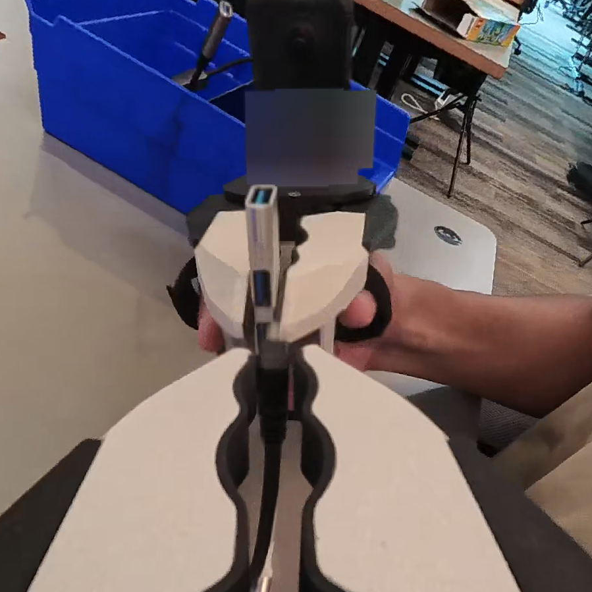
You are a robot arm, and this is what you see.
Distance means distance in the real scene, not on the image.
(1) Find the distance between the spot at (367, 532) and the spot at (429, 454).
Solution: about 22 millimetres
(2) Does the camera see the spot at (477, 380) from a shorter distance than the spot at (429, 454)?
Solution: no
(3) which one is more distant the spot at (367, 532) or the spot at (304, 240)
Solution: the spot at (304, 240)
